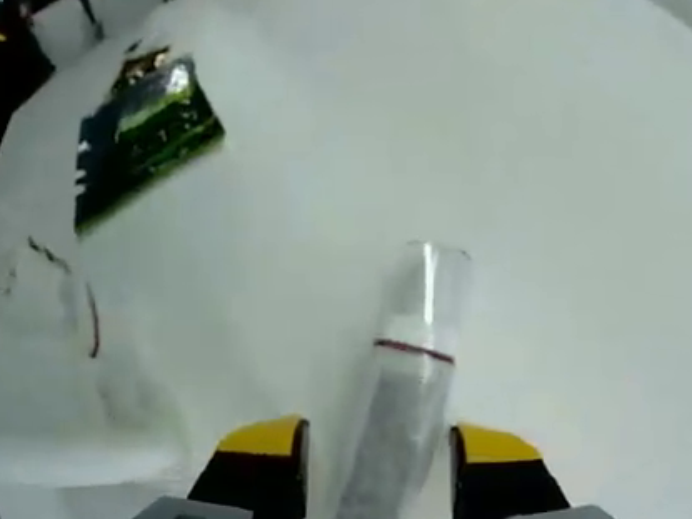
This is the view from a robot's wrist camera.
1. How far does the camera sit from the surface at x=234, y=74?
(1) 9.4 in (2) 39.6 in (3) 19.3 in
(1)
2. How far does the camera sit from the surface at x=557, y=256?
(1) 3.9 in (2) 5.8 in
(2)
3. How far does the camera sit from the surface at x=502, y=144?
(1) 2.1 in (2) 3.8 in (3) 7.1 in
(3)
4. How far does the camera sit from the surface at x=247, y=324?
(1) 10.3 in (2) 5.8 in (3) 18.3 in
(2)
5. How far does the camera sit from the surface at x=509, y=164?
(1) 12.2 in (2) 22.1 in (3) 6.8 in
(3)
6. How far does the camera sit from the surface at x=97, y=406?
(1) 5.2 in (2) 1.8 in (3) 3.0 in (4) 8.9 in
(1)
